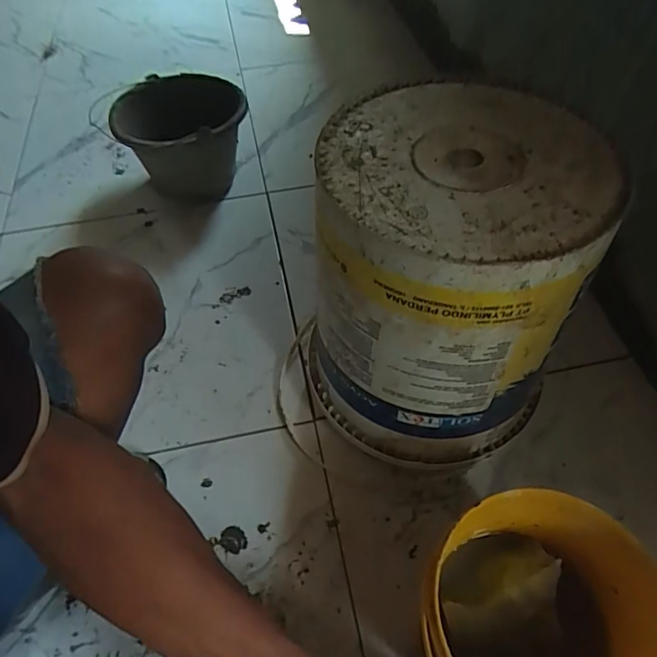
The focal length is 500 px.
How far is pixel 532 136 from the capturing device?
453 mm

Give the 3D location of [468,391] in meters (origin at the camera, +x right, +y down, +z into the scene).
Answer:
(0.138, 0.062, 0.493)

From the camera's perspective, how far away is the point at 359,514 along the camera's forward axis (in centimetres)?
62.0

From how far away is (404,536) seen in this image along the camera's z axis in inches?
23.78

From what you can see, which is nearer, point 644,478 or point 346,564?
point 346,564

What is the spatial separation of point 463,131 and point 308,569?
1.643 ft

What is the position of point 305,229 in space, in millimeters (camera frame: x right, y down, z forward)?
(-45, -193, 979)

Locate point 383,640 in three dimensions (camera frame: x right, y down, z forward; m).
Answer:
(0.059, 0.335, 0.538)

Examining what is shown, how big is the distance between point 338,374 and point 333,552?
0.696ft

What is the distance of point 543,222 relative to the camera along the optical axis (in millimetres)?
391

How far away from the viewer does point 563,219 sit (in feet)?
1.280

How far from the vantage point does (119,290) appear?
0.377 metres

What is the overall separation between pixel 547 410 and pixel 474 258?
412 millimetres

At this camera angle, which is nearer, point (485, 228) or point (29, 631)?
point (485, 228)

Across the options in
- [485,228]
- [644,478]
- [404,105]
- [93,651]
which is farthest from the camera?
[644,478]

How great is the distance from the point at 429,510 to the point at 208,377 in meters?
0.360

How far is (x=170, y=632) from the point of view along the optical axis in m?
0.299

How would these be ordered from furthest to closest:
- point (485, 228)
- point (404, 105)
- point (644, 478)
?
point (644, 478) > point (404, 105) > point (485, 228)

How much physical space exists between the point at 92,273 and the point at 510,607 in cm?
47.0

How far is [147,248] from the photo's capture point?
91.7cm

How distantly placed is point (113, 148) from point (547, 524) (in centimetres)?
105.9

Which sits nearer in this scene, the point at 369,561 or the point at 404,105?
the point at 404,105

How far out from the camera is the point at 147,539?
302 millimetres
